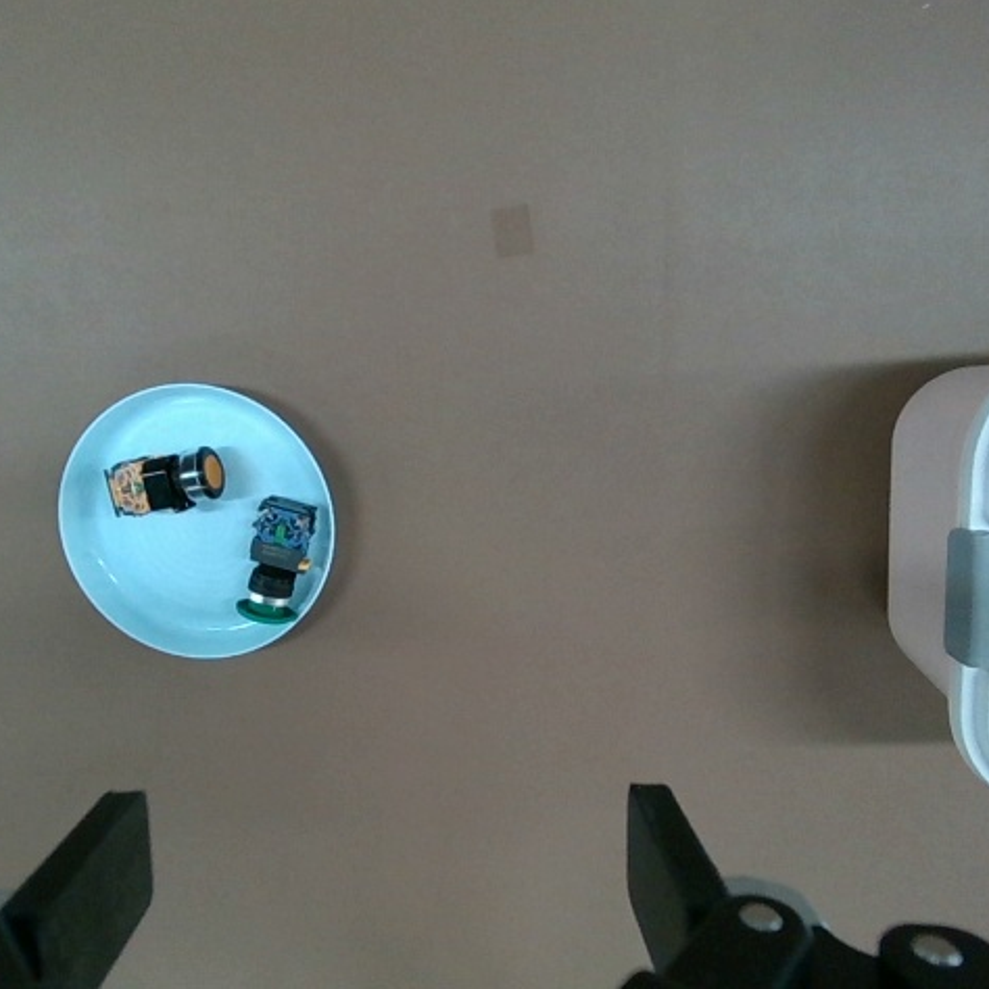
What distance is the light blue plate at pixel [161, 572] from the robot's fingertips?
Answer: ~429mm
